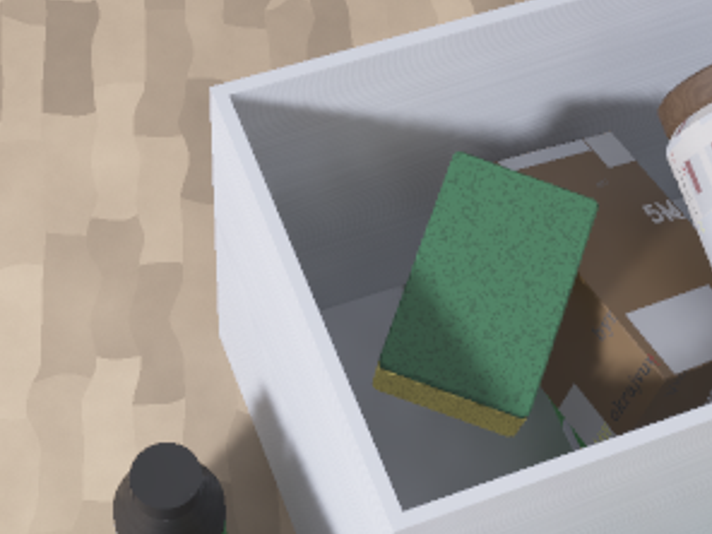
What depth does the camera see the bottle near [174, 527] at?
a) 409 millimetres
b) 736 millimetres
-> b) 736 millimetres
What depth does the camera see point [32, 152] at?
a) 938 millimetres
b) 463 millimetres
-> a) 938 millimetres
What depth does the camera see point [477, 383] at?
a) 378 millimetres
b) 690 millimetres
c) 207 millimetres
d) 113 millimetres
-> b) 690 millimetres
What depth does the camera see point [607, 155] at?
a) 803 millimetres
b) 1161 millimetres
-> a) 803 millimetres
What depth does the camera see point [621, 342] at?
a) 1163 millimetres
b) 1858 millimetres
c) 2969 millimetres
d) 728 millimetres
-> d) 728 millimetres
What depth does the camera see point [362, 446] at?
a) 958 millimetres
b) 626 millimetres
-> b) 626 millimetres
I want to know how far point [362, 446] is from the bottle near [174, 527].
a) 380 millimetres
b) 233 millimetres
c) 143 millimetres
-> c) 143 millimetres
